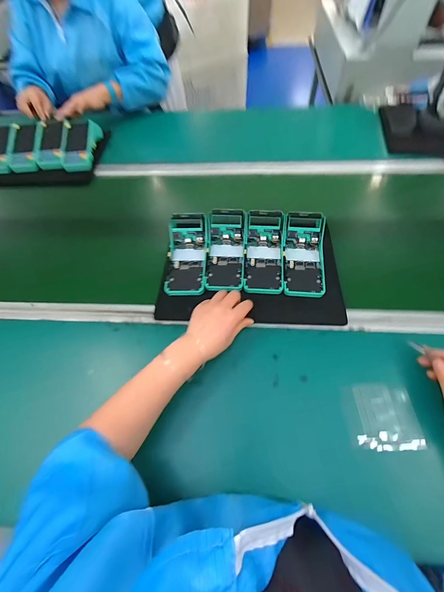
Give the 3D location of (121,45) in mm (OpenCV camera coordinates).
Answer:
(-301, -751, 824)

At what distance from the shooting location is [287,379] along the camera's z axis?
0.446m

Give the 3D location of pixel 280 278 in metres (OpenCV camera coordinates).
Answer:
(0.109, -0.034, 0.518)

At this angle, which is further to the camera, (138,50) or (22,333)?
(22,333)

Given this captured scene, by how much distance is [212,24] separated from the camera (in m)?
1.404

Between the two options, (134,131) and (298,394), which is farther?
(134,131)

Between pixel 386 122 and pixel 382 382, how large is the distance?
72.6 cm

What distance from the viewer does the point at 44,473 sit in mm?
288

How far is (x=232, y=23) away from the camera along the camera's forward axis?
1.444 m

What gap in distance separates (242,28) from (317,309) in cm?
176.9

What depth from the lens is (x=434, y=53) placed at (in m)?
0.747

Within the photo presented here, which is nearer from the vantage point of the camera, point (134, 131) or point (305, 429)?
point (305, 429)

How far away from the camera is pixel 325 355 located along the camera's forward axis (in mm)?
457

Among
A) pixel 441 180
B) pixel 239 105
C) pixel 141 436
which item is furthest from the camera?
pixel 239 105

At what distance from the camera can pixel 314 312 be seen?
498mm

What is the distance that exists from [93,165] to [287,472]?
2.790 ft

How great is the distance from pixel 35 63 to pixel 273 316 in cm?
109.8

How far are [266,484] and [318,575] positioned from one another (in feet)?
0.506

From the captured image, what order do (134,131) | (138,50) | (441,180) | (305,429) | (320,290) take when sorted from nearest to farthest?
(305,429) → (320,290) → (441,180) → (138,50) → (134,131)

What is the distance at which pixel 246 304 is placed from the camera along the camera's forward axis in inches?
18.43

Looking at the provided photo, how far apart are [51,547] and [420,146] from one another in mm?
994

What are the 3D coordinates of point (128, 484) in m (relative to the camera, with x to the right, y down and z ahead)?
(-0.093, 0.186, 0.273)

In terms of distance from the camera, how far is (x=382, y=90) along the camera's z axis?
2.739 feet
